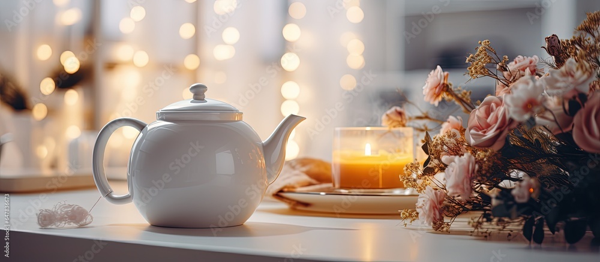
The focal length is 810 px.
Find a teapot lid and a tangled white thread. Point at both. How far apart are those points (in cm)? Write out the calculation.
Teapot lid: at (199, 108), depth ≈ 90.6 cm
Tangled white thread: at (64, 216), depth ≈ 92.1 cm
Difference across the image ≈ 19.9 cm
Depth difference = 92.1 − 90.6 = 1.5 cm
Total distance = √(difference across the image² + depth difference²) = √(19.9² + 1.5²) = 20.0 cm
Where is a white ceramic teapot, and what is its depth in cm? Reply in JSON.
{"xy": [195, 163], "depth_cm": 87.8}
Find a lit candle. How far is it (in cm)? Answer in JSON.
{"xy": [371, 157], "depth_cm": 108.3}
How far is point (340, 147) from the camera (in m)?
1.10
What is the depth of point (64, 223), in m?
0.92
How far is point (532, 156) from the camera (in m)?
0.87
